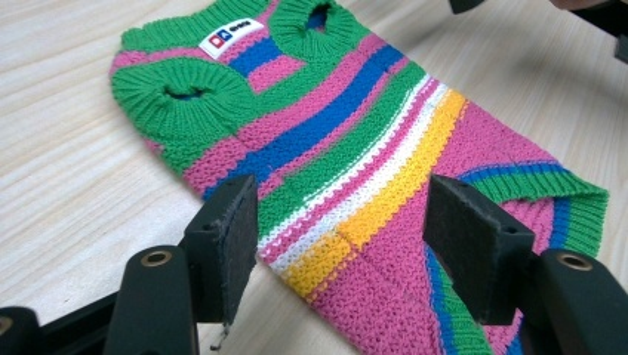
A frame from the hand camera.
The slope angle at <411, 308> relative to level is 2 degrees.
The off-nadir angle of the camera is 32 degrees.
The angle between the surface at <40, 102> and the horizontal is 0 degrees.
